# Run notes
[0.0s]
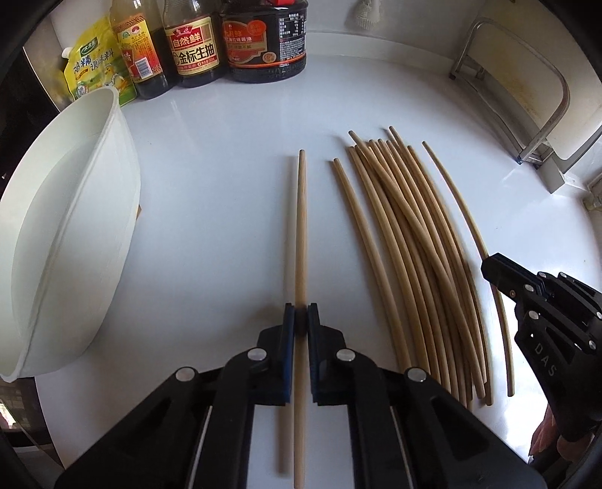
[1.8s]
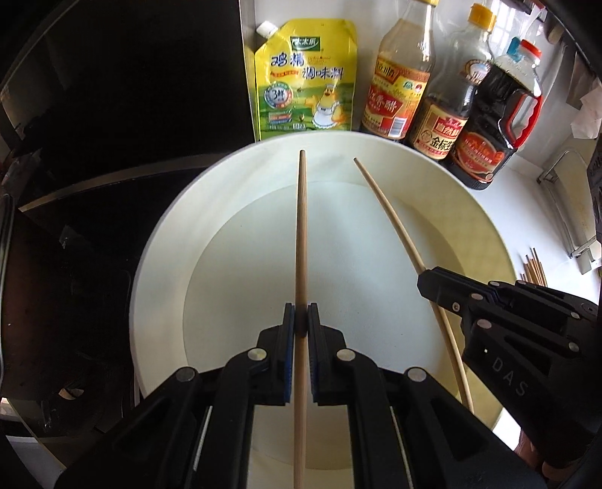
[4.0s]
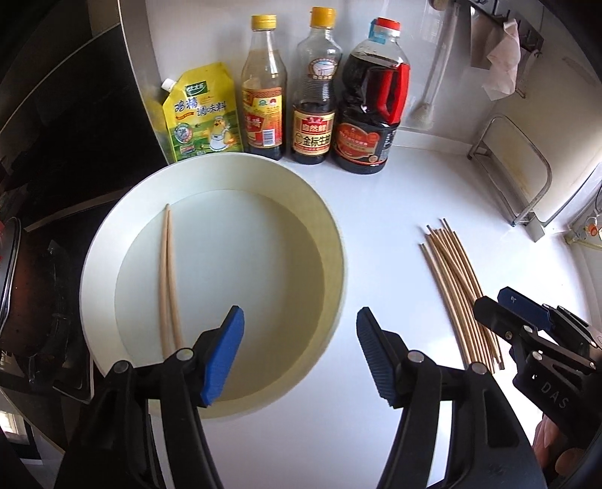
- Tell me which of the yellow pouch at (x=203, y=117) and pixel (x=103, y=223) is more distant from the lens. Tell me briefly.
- The yellow pouch at (x=203, y=117), it's more distant.
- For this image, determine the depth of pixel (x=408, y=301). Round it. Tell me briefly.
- Close to 26 centimetres.
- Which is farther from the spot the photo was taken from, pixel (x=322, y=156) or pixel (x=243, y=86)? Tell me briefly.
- Pixel (x=322, y=156), by depth.
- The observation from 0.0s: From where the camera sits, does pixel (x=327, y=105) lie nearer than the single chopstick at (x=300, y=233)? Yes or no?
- no
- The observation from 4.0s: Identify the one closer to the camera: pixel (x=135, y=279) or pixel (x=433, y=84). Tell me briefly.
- Pixel (x=135, y=279) is in front.
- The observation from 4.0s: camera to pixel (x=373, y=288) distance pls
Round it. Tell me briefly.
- Close to 27 centimetres.
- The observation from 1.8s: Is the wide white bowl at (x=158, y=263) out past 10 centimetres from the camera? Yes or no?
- yes
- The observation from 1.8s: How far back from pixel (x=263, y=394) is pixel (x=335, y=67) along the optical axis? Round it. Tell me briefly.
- Around 15 centimetres deeper.
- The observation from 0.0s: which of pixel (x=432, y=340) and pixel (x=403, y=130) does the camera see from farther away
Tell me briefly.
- My answer is pixel (x=403, y=130).
